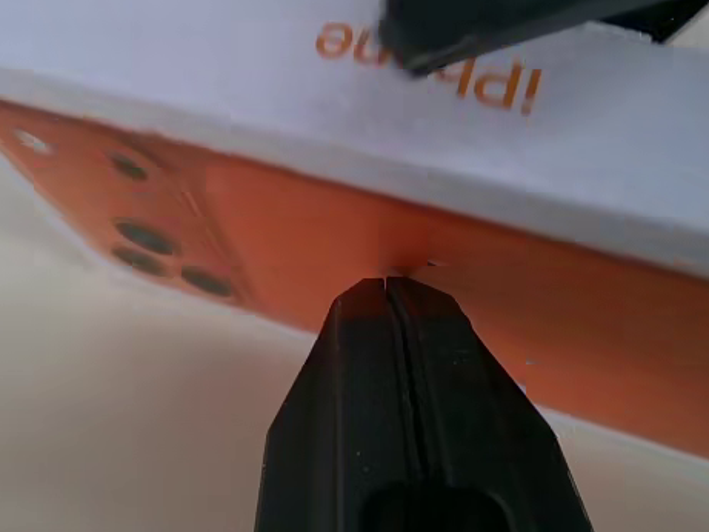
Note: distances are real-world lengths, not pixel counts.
[INFO] est. distance point (x=96, y=122) to point (x=171, y=59): 2 centimeters
[INFO] point (x=5, y=31) distance from lens: 9 centimeters
[INFO] point (x=551, y=80) z distance from camera: 8 centimeters
[INFO] depth of point (x=171, y=59): 9 centimeters
[INFO] lens-to-point (x=271, y=2) distance: 9 centimeters
[INFO] point (x=193, y=9) distance from viewpoint: 9 centimeters
[INFO] point (x=428, y=275) z distance from camera: 10 centimeters
